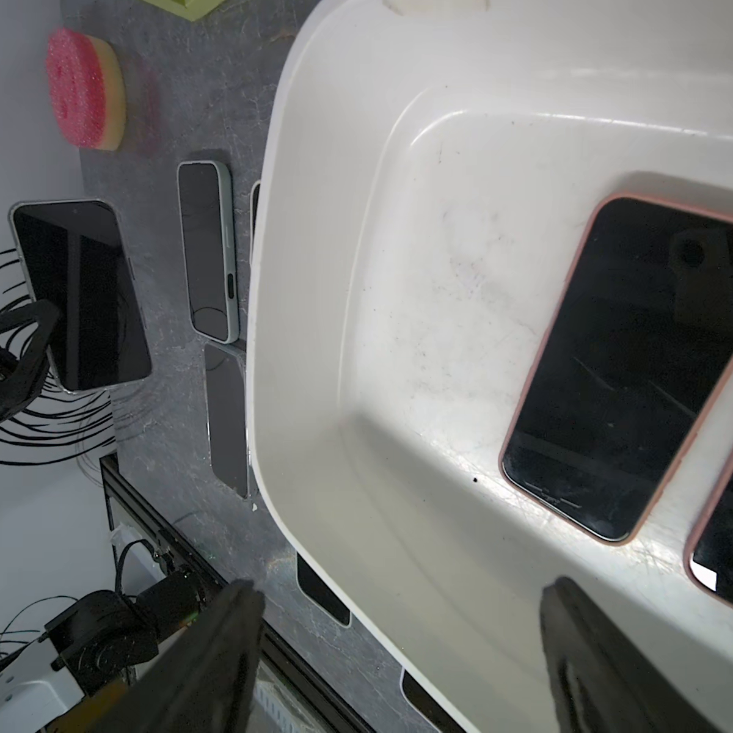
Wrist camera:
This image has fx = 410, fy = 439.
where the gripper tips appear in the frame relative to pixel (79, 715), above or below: above
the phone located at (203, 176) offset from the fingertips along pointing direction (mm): 327
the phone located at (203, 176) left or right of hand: left
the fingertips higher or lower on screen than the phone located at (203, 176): lower
